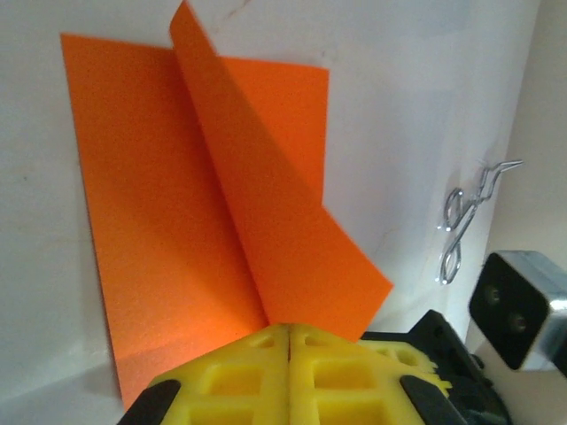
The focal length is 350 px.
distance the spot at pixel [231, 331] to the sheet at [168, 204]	0.058m.
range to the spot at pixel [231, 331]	0.132m.
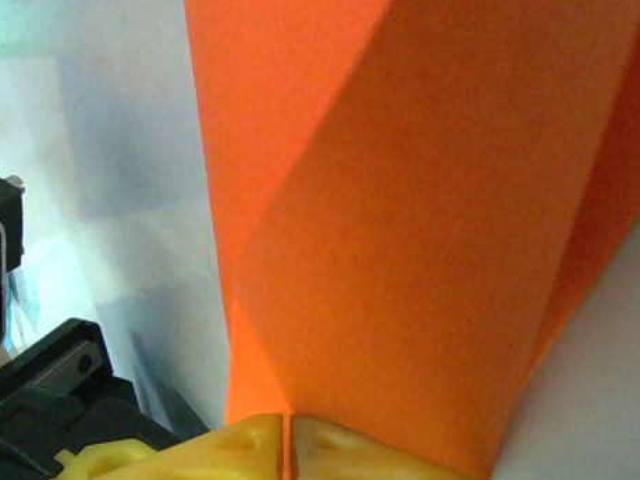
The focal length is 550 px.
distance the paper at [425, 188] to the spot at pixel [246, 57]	0.040m.
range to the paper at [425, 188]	0.067m.
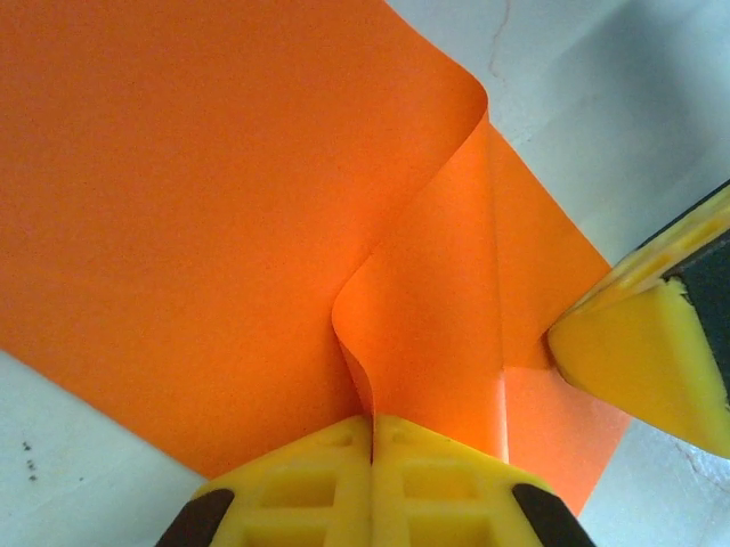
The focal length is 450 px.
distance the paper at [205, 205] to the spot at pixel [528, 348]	0.082m.
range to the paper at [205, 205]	0.084m.
